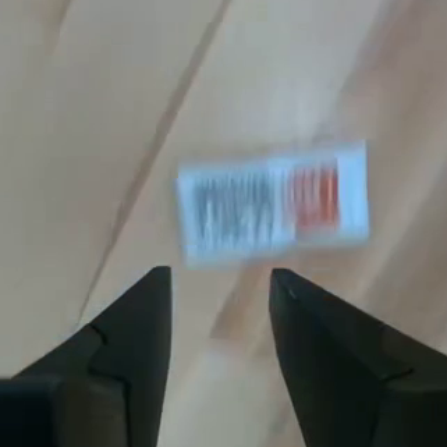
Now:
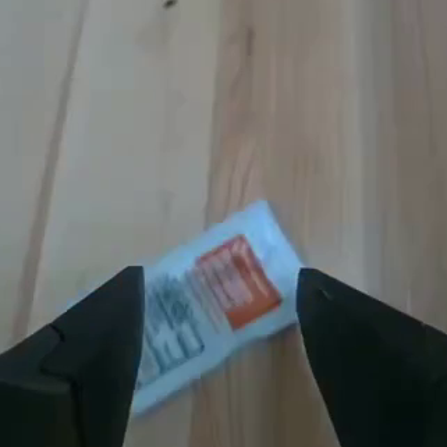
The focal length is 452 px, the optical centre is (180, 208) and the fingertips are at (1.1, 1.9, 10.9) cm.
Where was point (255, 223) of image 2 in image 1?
[349, 160]
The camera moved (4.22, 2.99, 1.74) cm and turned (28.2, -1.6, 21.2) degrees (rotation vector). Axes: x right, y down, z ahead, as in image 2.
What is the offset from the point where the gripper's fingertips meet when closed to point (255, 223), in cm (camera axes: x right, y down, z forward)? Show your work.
Same point in image 1: (349, 160)
Lens distortion: small
With the camera's turn undone = (349, 160) rotated by (-28.2, 1.6, -21.2) degrees = (382, 320)
Parallax in x = 382 − 255 = 127 px
Pixels from centre = 382 − 180 = 202 px
Depth = (focal length × move right − pixels from centre × move ahead) ÷ parallax = (452 × 4.22 − 202 × 1.74) ÷ 127 = (1907.44 − 351.48) ÷ 127 = 1555.96 ÷ 127 = 12.3 cm
Right of the camera = (x − centre x) × depth ÷ focal length = (255 − 180) × 12.3 ÷ 452 = 2.0 cm
Down from the camera = (y − centre y) × depth ÷ focal length = (223 − 208) × 12.3 ÷ 452 = 0.4 cm
From the fingertips = (right, down, depth) − fingertips = (2.0, 0.4, 12.3) − (1.1, 1.9, 10.9) = (0.9, -1.5, 1.4) cm
Between the fingers? no
